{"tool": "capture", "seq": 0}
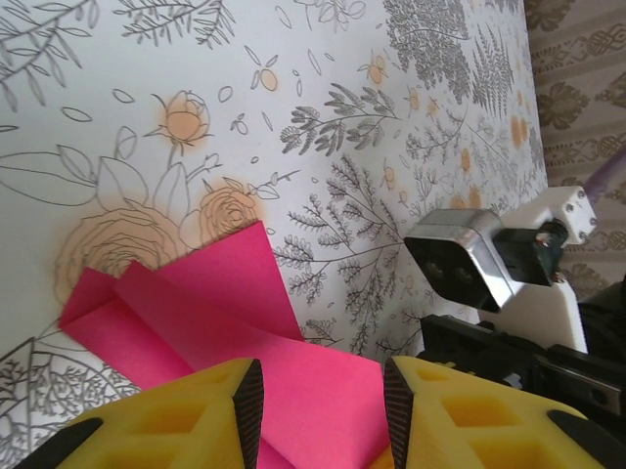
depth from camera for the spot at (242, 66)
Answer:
6.0 inches.
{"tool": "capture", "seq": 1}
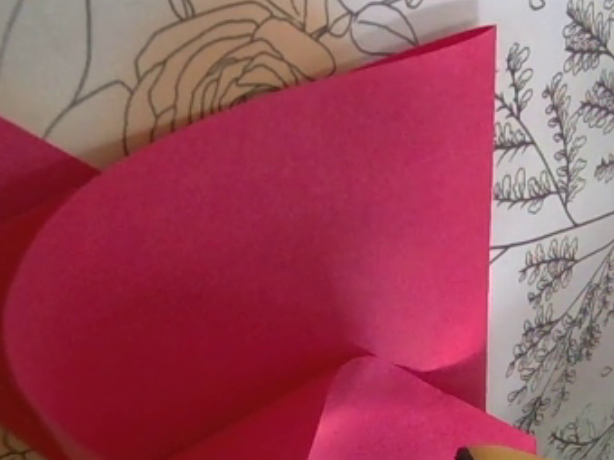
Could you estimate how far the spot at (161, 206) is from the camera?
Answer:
2.8 inches.
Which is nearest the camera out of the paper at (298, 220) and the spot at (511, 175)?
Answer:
The paper at (298, 220), it seems.
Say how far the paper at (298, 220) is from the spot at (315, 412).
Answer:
Around 1.0 inches, point to point.
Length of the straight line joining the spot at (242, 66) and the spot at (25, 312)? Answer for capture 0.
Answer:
approx 4.5 inches
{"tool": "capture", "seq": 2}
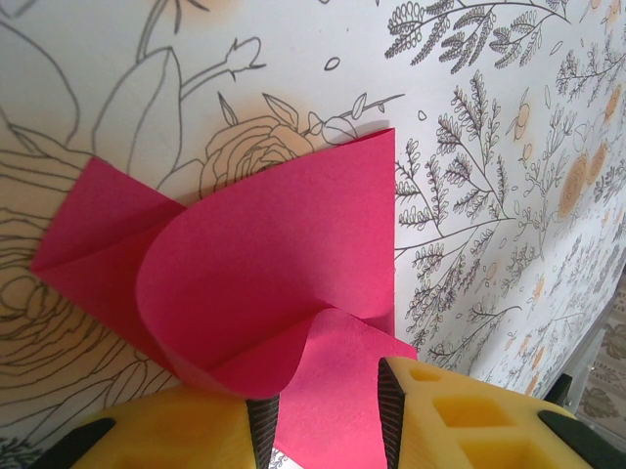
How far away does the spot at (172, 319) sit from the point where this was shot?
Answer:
The depth is 2.7 inches.
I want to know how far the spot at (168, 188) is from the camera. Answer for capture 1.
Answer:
The camera is 2.8 inches from the spot at (168, 188).
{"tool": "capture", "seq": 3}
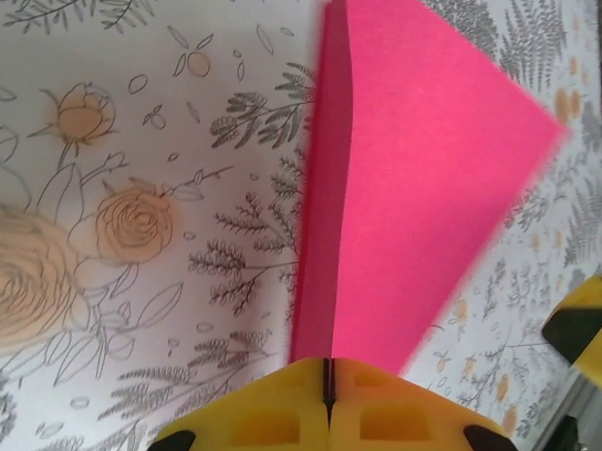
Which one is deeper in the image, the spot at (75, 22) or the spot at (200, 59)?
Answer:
That would be the spot at (200, 59).
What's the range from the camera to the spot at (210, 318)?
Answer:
I'd estimate 6.8 inches.
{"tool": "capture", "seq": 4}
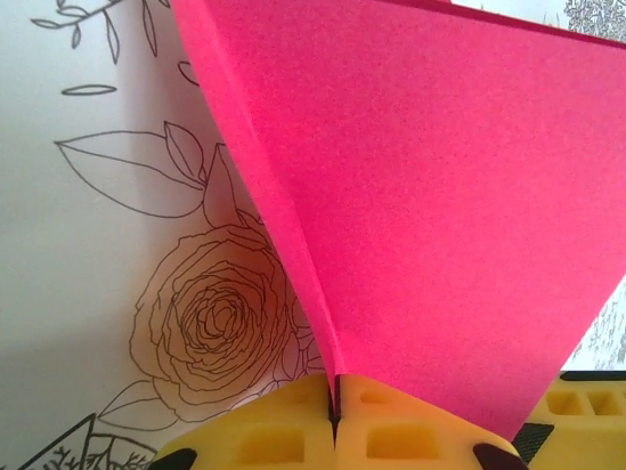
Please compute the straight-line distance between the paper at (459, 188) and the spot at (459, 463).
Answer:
Estimated: 2.0 inches.
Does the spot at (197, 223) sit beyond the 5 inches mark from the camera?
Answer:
no
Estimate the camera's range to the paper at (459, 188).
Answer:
Somewhere near 3.5 inches.
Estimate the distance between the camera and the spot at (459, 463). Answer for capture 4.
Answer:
Its depth is about 2.3 inches.
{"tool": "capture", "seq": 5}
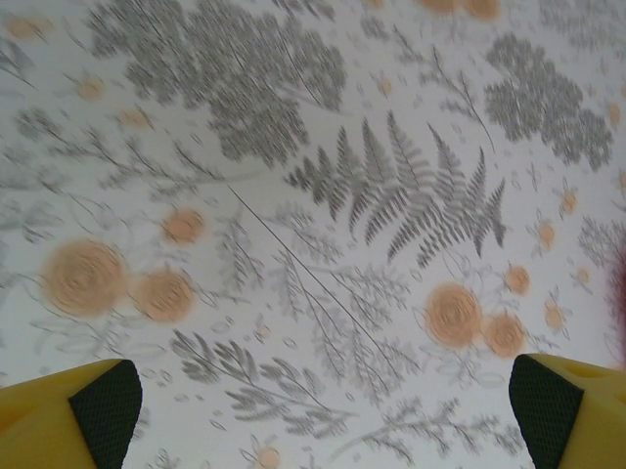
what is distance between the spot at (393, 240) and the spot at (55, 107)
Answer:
Just about 8.2 inches.
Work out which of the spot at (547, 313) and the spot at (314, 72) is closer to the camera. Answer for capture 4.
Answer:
The spot at (314, 72) is closest.
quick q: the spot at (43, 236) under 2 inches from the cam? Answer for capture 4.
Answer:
no
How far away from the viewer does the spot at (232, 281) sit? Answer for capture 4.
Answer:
Approximately 3.7 inches.
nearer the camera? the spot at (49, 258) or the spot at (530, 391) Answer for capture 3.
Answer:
The spot at (49, 258) sits closer.
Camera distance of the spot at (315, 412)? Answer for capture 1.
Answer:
Estimated at 3.5 inches.
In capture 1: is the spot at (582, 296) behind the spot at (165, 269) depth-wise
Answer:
yes
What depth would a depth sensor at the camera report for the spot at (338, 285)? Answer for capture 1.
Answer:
The spot at (338, 285) sits about 3.6 inches away.
